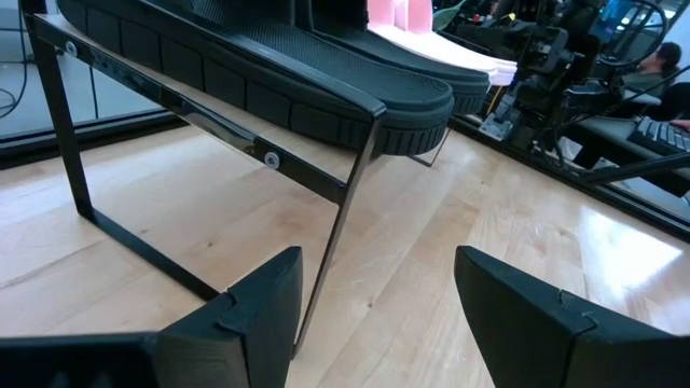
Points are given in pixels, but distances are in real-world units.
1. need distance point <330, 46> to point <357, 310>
~193 millimeters.
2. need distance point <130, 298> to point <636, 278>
~569 millimeters.
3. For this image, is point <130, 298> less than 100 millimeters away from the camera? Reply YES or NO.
NO.
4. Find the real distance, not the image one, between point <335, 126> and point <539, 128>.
~667 millimeters.
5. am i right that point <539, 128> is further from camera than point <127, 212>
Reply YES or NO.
YES.
